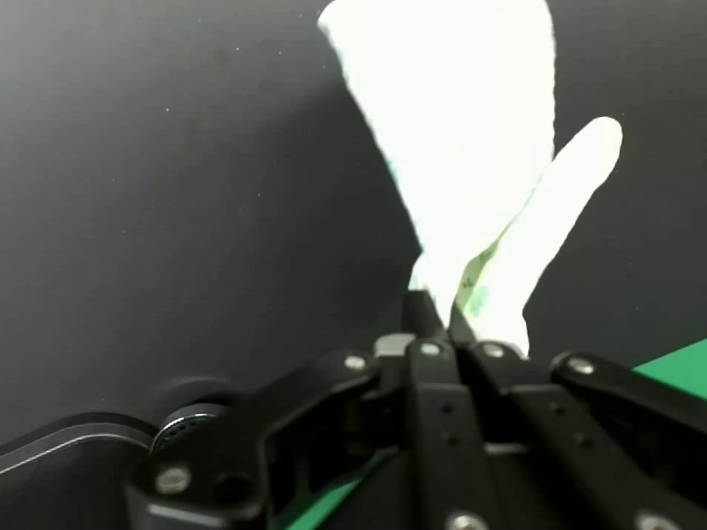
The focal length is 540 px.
the point at (324,378) observed depth:
114 mm
distance from camera to the point at (171,464):
87 mm
camera-to-point at (126,274) distance:
420 mm
